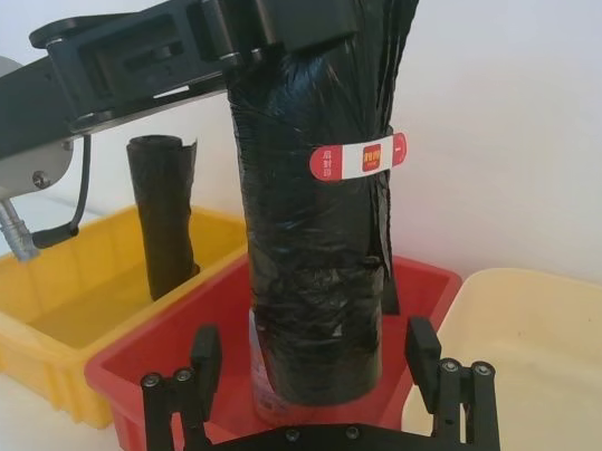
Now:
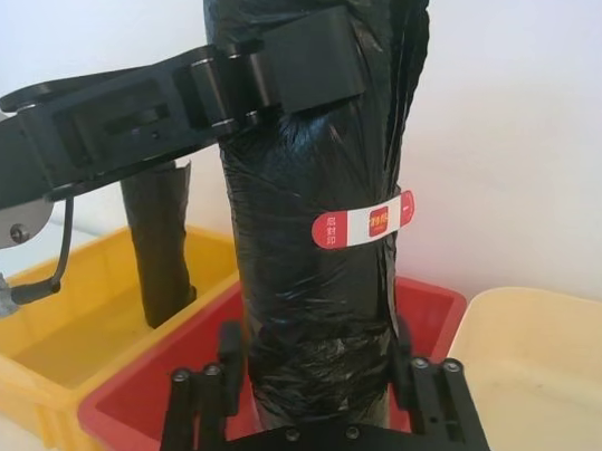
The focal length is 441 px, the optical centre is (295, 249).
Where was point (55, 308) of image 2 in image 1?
[64, 279]
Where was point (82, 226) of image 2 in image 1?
[90, 208]
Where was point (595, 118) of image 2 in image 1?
[591, 102]
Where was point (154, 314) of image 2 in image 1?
[158, 287]
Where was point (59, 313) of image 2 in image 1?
[67, 286]
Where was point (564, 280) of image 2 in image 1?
[558, 262]
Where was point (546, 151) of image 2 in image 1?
[543, 134]
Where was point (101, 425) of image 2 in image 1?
[106, 382]
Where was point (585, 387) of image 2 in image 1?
[575, 366]
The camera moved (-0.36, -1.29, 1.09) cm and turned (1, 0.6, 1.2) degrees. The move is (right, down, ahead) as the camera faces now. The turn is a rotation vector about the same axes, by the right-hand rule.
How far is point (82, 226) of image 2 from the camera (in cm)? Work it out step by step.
Match in image 1: (90, 208)
Lens distortion: small
With the camera's turn undone = (90, 208) rotated by (-1, -0.6, -1.2) degrees = (84, 220)
Disparity in y = 220 - 226 = -6 px, too small to triangulate
Depth ≈ 62.4 cm
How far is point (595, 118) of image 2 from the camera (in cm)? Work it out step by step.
Match in image 1: (591, 102)
Lens distortion: small
With the camera's turn undone = (591, 102) rotated by (-1, -0.6, -1.2) degrees = (580, 105)
Disparity in x = 580 - 595 = -15 px
Pixels from centre = 580 - 295 = 285 px
Depth = (focal length * move right - pixels from centre * move ahead) / disparity = (441 * (-0.36) - 285 * 1.09) / (-15) = (-158.76 - 310.65) / (-15) = -469.41 / (-15) = 31.3 cm
